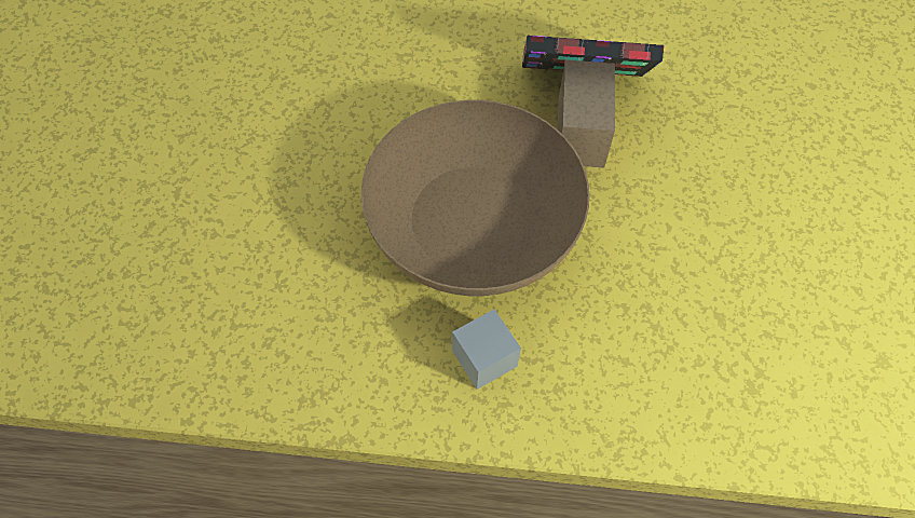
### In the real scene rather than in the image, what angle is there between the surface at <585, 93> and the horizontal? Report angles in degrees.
0°

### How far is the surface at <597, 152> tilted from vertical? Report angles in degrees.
0°

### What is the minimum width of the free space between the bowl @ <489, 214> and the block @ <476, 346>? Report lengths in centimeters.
1.1 centimeters

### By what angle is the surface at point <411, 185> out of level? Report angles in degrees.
30°

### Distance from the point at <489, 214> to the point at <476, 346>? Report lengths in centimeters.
13.4 centimeters

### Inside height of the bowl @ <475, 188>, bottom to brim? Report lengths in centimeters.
4.4 centimeters

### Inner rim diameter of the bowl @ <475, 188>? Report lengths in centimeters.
17.4 centimeters

